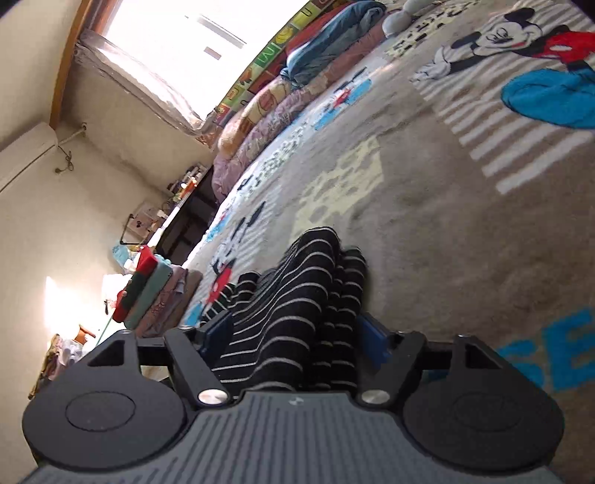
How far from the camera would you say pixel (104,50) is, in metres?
1.287 metres.
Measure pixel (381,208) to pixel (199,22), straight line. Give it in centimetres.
198.7 centimetres.
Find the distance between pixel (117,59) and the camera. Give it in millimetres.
1345 millimetres.
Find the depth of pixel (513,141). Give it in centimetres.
13.2 centimetres.
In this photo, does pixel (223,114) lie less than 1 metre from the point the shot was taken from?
No.
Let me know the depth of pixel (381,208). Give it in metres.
0.226 metres.
